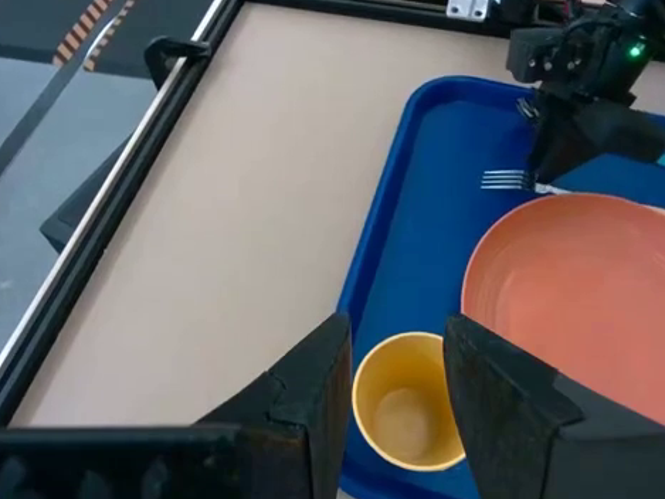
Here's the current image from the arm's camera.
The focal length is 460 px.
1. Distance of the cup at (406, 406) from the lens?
The camera is separated from the cup at (406, 406) by 37.1cm.
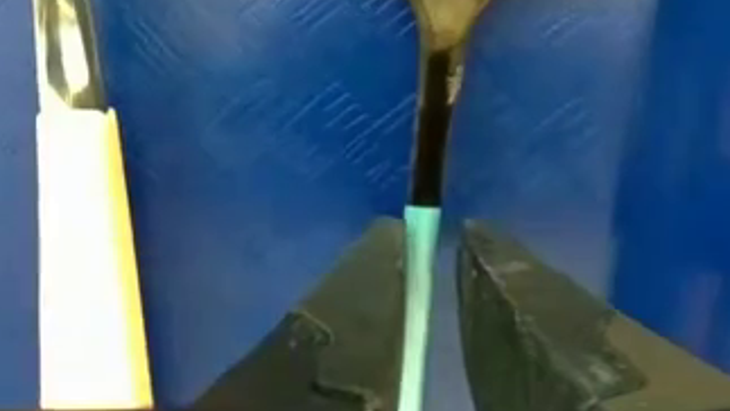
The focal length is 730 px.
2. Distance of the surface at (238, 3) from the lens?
The camera is separated from the surface at (238, 3) by 10.5cm.
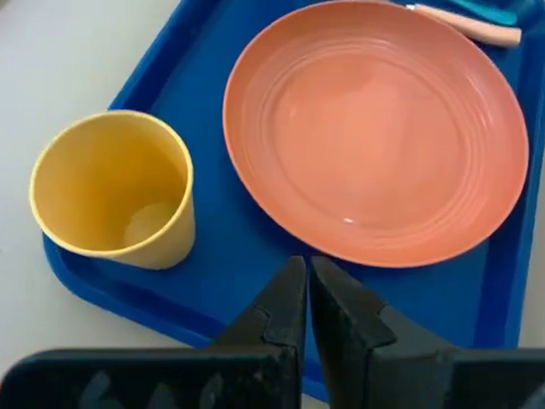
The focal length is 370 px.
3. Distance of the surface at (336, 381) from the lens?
The camera is separated from the surface at (336, 381) by 7.7cm.
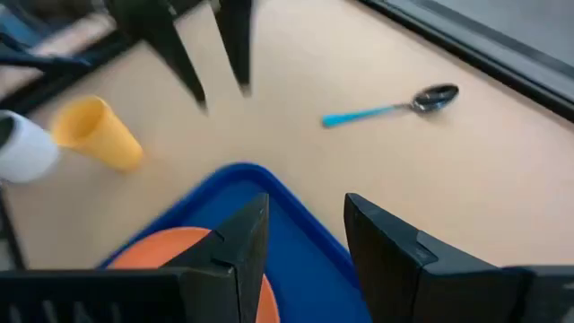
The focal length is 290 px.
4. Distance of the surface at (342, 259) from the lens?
The camera is separated from the surface at (342, 259) by 35.8cm.
